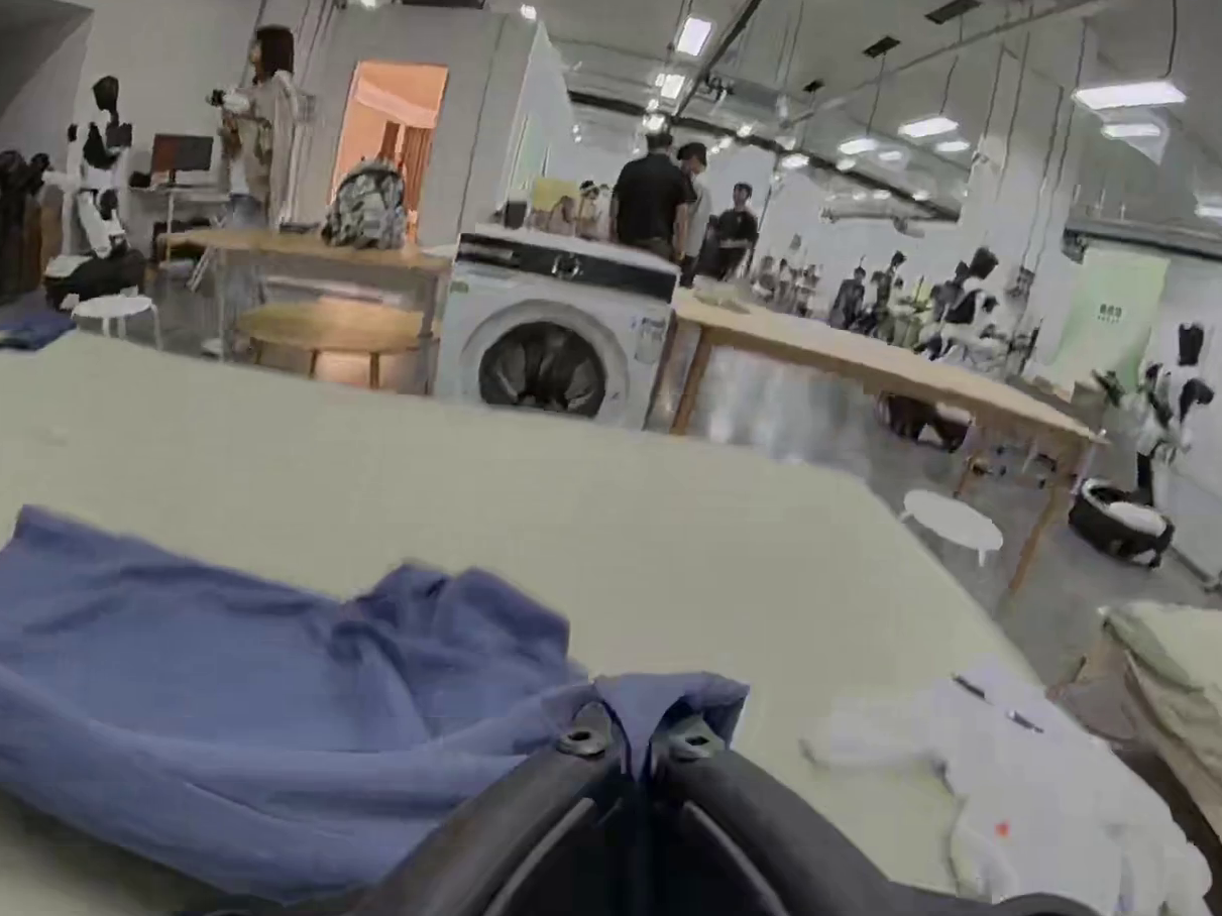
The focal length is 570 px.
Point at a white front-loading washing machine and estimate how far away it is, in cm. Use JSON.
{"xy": [552, 322], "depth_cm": 146.2}
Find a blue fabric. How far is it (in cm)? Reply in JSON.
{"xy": [256, 735], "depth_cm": 31.7}
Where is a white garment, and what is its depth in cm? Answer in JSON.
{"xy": [1057, 816], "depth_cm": 31.8}
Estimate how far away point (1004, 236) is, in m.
5.25
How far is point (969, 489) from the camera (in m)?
3.27
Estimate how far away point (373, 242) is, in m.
1.50
